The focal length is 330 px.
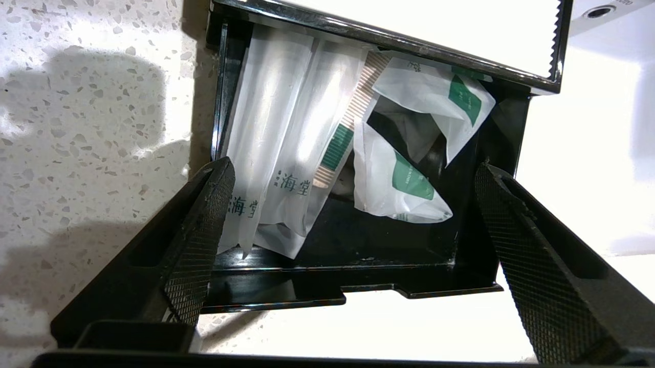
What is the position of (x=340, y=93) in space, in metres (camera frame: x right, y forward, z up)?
(0.009, 0.198, 0.056)

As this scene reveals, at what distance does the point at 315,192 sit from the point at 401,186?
0.171 ft

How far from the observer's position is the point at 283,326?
233 mm

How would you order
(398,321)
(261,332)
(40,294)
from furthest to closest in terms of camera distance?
(398,321), (261,332), (40,294)

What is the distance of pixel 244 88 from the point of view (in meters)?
0.186

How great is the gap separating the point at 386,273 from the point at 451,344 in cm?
11.9

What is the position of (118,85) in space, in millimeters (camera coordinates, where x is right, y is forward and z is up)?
(-115, 184, 57)

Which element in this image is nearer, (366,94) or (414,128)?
(366,94)

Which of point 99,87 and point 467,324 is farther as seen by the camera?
point 467,324

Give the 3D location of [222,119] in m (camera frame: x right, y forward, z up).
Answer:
(-0.058, 0.188, 0.038)

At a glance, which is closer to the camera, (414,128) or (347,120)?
(347,120)

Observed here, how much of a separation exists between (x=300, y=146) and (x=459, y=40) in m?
0.111

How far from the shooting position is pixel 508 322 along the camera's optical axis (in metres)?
0.322

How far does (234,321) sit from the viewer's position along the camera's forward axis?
0.221m

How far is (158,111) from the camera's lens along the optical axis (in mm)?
193

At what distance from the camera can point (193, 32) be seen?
197 millimetres

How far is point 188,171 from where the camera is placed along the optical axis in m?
0.201

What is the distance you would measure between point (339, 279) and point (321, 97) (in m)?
0.116

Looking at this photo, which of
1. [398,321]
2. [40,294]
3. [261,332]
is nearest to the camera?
[40,294]

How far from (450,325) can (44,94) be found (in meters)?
0.331

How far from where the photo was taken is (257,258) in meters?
0.213

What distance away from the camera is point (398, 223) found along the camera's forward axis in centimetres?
25.1

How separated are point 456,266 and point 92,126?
270 mm
